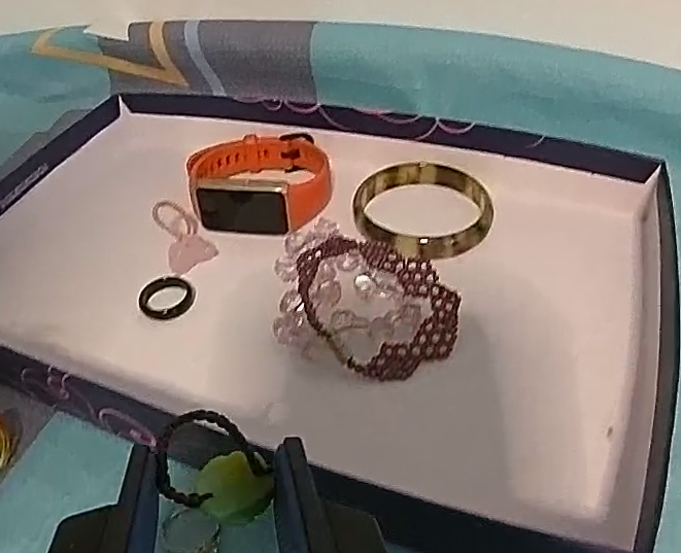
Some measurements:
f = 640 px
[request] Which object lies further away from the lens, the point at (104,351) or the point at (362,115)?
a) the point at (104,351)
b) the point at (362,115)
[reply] b
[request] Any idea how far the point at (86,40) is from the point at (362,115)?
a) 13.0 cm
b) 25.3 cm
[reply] b
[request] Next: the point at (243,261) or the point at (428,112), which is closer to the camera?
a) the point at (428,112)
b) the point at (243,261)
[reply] b
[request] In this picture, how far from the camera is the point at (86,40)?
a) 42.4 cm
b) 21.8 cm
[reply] a
